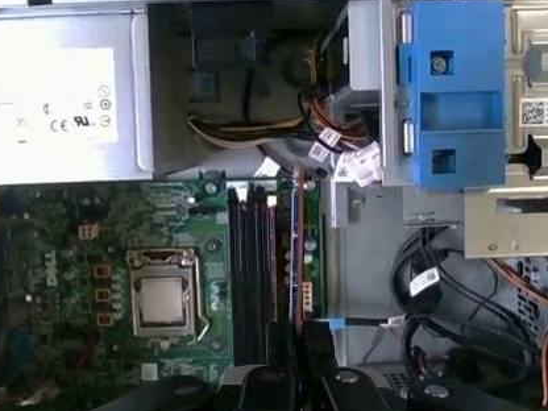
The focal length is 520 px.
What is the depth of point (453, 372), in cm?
38.0
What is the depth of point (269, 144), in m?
0.392
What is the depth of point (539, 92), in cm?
23.5
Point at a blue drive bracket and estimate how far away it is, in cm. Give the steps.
Position in the image: (453, 52)
Edges: (450, 1), (452, 189)
Size in pixels = √((452 - 450)² + (189 - 1)²) = 188 px
Actual size ≈ 8.2 cm
Depth = focal length × actual size / size in pixels = 520 × 8.2 / 188 = 22.7 cm
